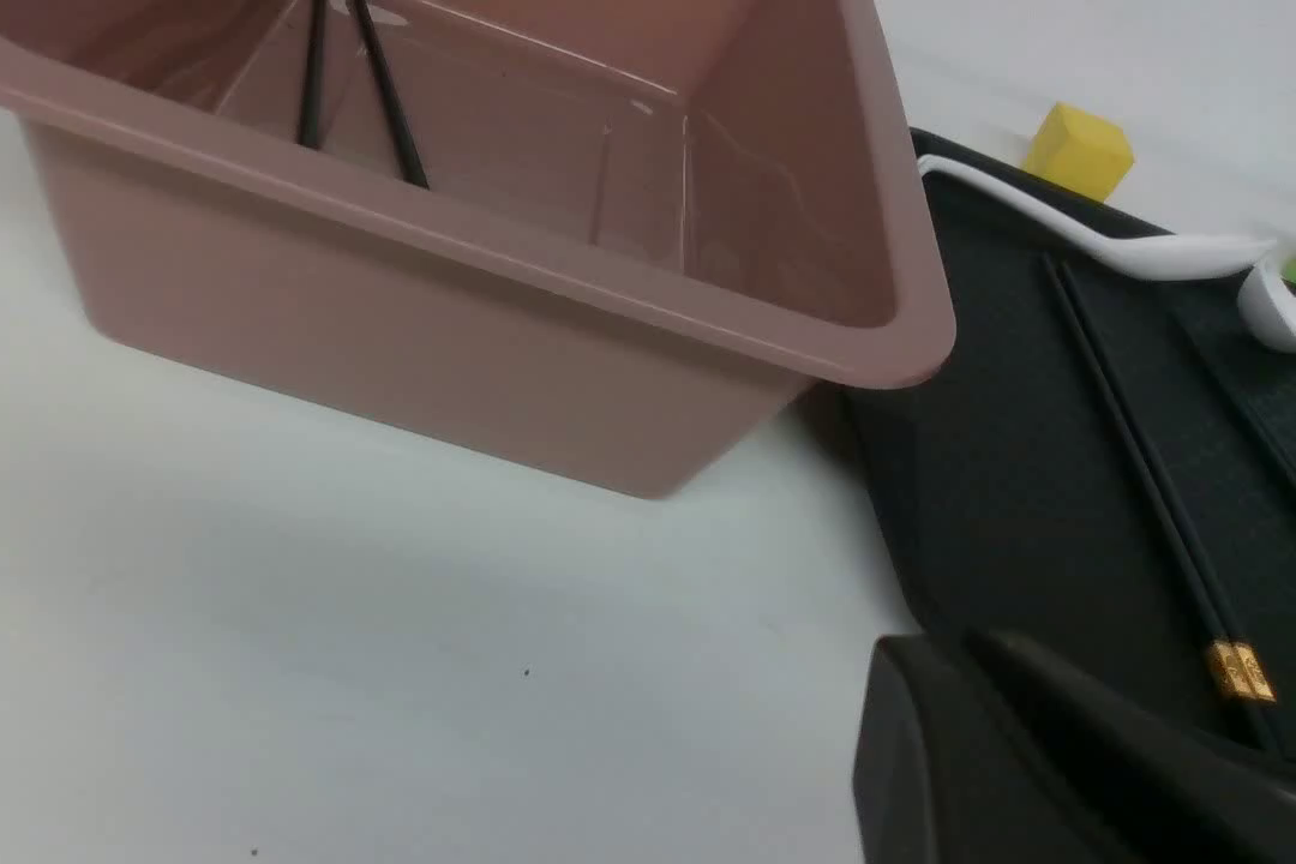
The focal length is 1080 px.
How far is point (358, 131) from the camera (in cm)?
37.0
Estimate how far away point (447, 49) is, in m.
0.427
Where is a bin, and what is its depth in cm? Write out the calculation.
Pixel: (420, 324)
Edges: (64, 249), (936, 249)
Size in the image = 936 - 64 = 872 px
Actual size: about 20.1 cm
Distance from the camera = focal length * actual size / size in the image = 1080 * 20.1 / 872 = 24.9 cm
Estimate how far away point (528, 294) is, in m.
0.225
